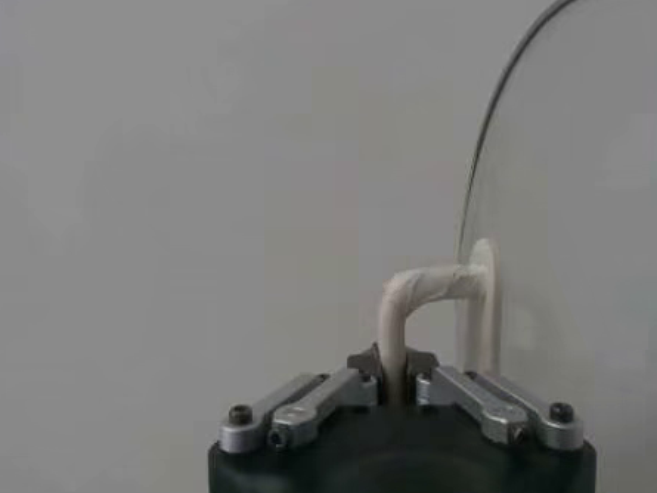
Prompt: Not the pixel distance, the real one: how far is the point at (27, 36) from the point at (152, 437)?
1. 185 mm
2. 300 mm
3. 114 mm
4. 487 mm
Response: 4. 487 mm

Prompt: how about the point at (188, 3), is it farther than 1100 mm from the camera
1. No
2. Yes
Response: 1. No

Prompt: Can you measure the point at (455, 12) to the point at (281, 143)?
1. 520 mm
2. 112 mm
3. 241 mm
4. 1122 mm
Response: 3. 241 mm

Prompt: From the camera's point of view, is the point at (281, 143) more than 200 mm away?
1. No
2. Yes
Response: 2. Yes

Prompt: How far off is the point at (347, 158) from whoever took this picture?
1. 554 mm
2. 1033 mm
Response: 1. 554 mm

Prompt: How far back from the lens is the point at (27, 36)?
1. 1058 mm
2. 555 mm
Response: 2. 555 mm

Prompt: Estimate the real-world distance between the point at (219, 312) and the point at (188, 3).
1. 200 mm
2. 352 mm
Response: 2. 352 mm

